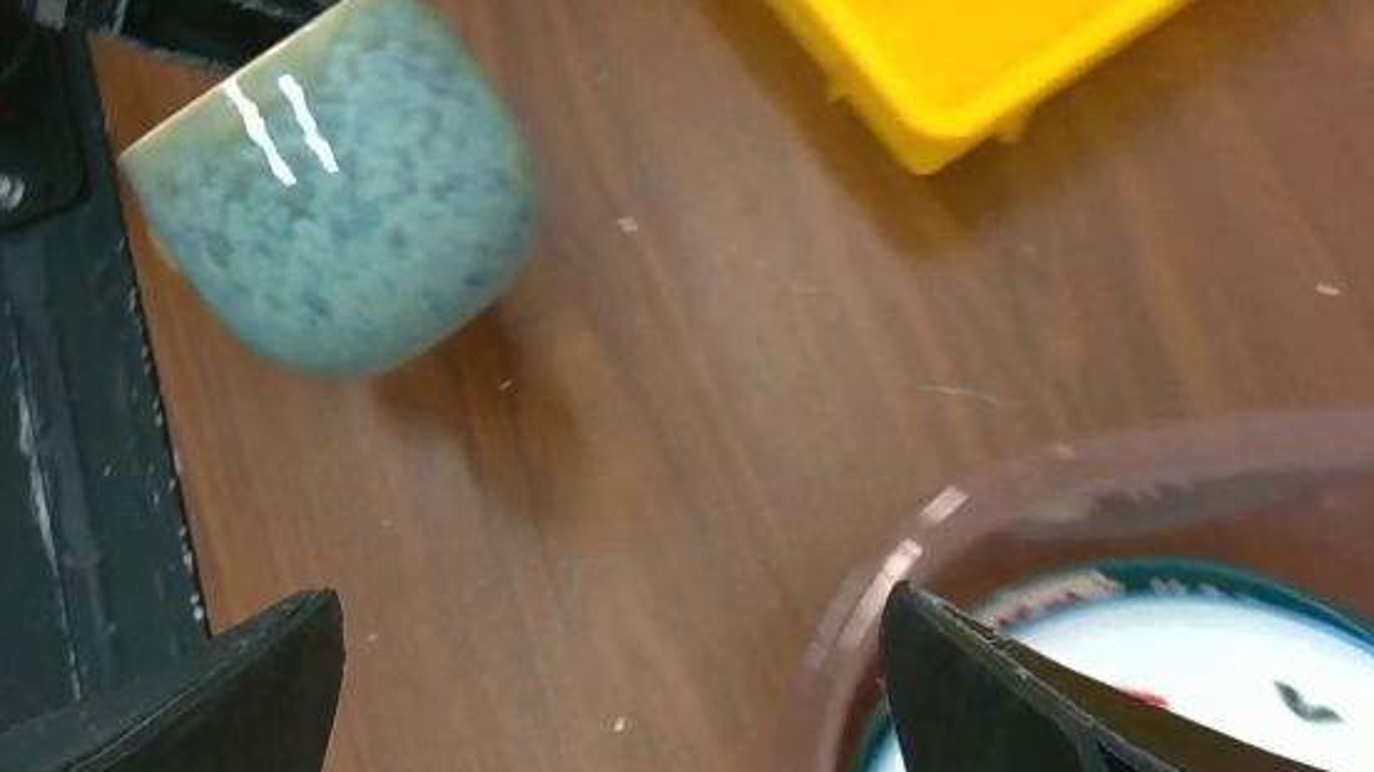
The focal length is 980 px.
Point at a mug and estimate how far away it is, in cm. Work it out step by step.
Position in the image: (339, 195)
Opposite edges: (203, 298), (497, 97)
Size in the image = √((497 − 203)² + (298 − 97)²) = 356 px
Actual size ≈ 9.5 cm
Distance from the camera = focal length × actual size / size in the image = 980 × 9.5 / 356 = 26.2 cm
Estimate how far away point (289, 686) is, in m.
0.125
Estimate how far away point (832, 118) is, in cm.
42.3
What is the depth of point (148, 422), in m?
0.445
